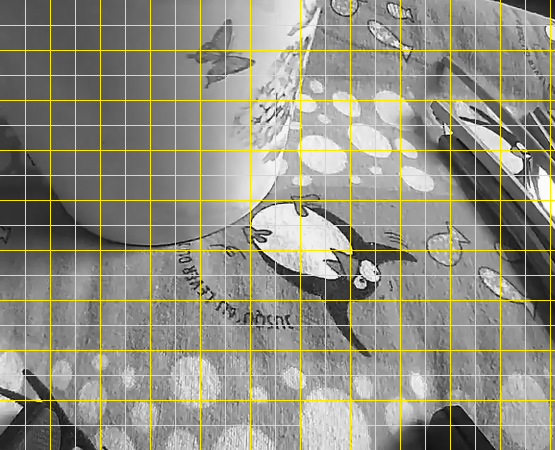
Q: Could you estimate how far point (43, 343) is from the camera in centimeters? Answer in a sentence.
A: Point (43, 343) sits 10.9 cm from the camera.
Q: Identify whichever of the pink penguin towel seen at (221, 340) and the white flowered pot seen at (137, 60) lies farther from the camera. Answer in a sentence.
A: Comparing the white flowered pot seen at (137, 60) and the pink penguin towel seen at (221, 340), the more distant object is the pink penguin towel.
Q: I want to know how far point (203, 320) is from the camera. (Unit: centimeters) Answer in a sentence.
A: As far as I can tell, point (203, 320) is 11.9 cm from the camera.
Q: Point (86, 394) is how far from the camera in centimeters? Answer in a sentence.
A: Measured from the camera, point (86, 394) is 10.0 cm away.
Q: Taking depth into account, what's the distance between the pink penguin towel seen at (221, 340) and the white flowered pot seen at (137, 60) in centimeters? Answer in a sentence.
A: Taking depth into account, the pink penguin towel seen at (221, 340) and the white flowered pot seen at (137, 60) are 7.4 cm apart.
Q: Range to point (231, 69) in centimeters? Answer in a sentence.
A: Measured from the camera, point (231, 69) is 9.7 cm away.
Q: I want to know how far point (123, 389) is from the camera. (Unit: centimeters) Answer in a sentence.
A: The photo places point (123, 389) at a depth of 10.3 cm.
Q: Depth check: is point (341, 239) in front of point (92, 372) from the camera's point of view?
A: No
